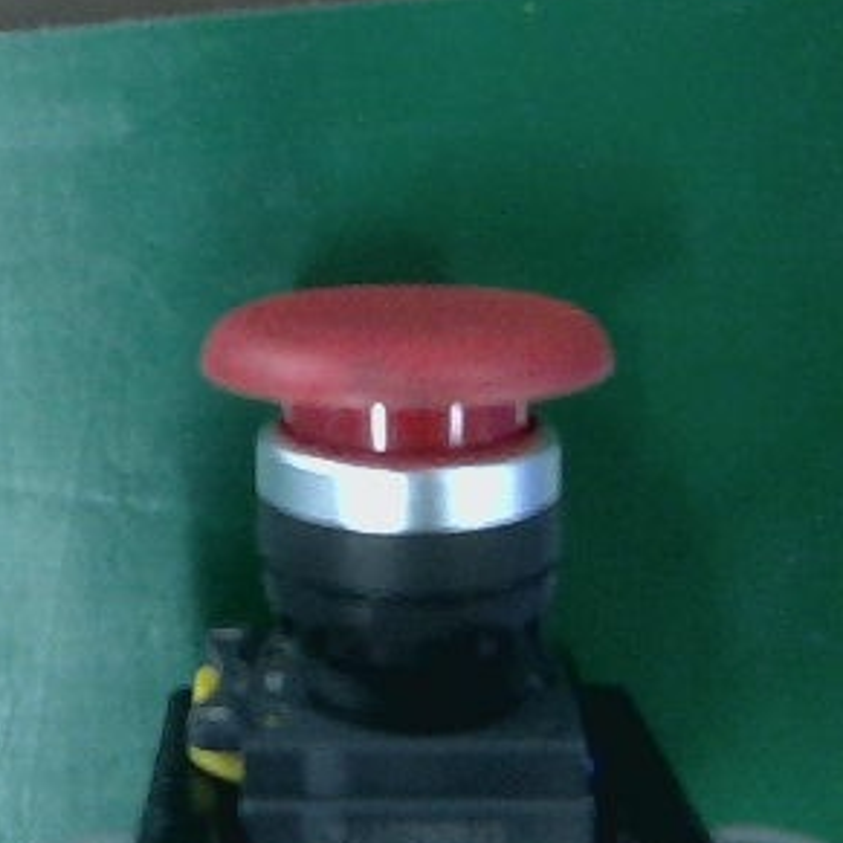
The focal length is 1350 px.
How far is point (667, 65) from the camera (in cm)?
15.0
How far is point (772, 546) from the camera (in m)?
0.155
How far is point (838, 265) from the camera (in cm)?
15.2
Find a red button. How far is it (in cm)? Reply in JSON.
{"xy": [372, 369], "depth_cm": 13.4}
